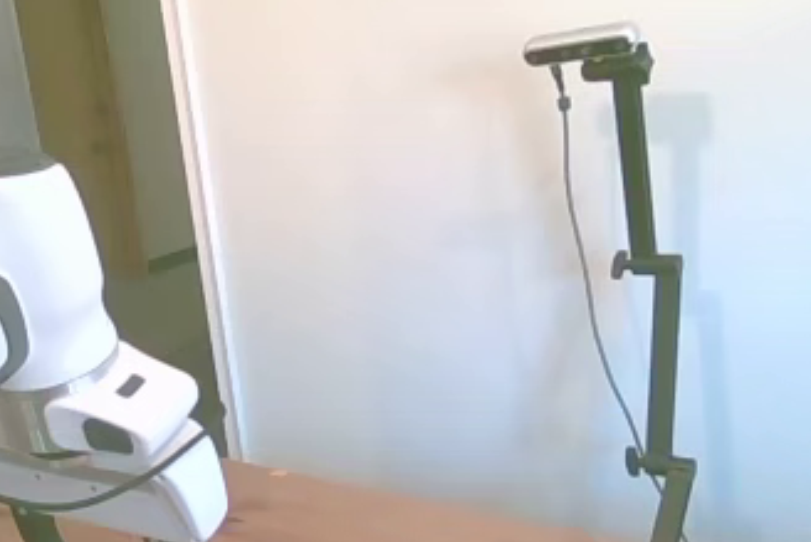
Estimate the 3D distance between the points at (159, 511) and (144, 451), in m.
0.060
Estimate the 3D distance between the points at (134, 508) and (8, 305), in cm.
17.2
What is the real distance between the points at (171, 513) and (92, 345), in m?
0.119
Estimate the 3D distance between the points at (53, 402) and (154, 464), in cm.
7.1
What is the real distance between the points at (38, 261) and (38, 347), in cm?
5.3
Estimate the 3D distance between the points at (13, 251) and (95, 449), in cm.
13.7
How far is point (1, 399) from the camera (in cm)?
58.7
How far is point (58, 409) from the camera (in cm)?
57.7
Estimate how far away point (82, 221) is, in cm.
56.4
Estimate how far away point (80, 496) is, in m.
0.643
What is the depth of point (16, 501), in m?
0.678
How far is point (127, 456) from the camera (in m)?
0.589
